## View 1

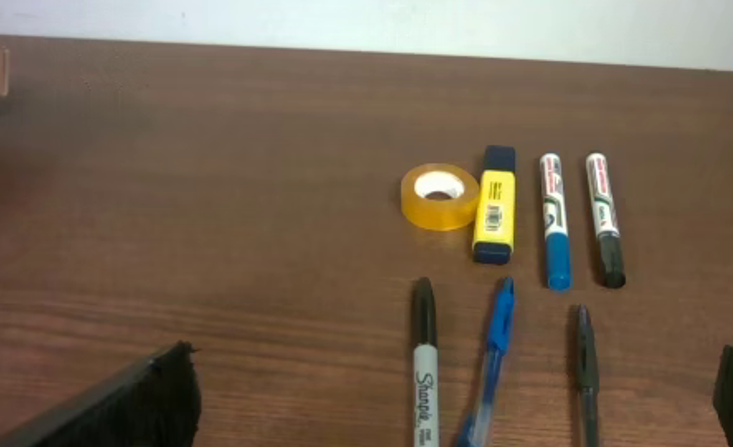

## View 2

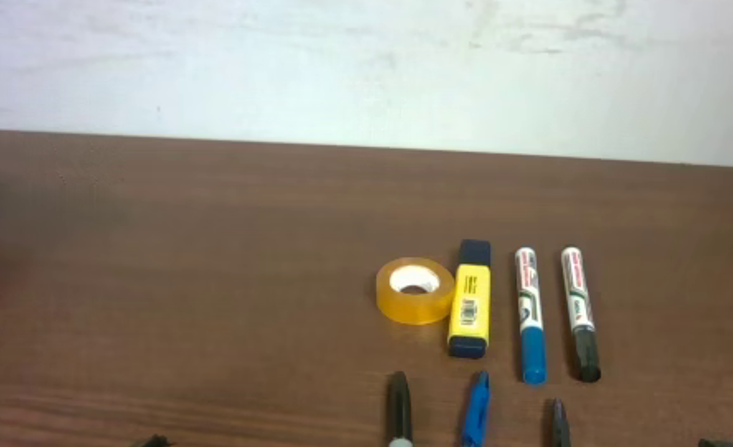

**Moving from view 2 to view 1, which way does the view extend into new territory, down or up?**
down

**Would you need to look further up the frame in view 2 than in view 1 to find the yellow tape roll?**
no

